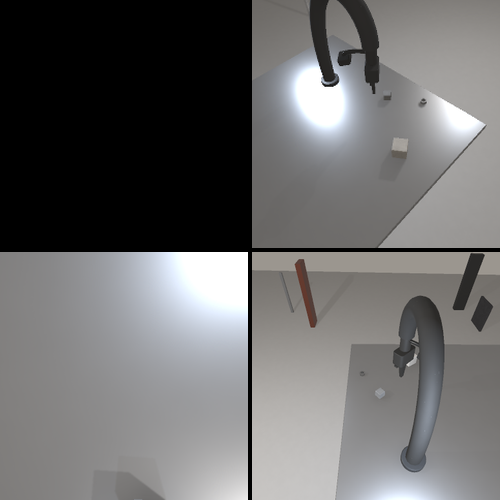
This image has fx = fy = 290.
> Please verify whether the lens is less than 0.1 m from the surface at (242, 288).
[A] No [B] Yes
[A]
> What is the direct line distance between the surface at (69, 441) and the surface at (212, 277)?
[A] 0.408 m [B] 0.873 m [C] 0.089 m [D] 0.191 m
[D]
> How far away does the surface at (158, 486) sit from the point where this was shot?
[A] 0.056 m [B] 0.163 m [C] 0.095 m [D] 0.278 m
[D]
> Checking: how far is the surface at (23, 434) from my camera right now?
[A] 0.464 m [B] 0.257 m [C] 0.143 m [D] 0.079 m
[B]
> Camera-to-surface at (141, 338) range?
[A] 1.691 m [B] 0.505 m [C] 0.924 m [D] 0.276 m
[D]
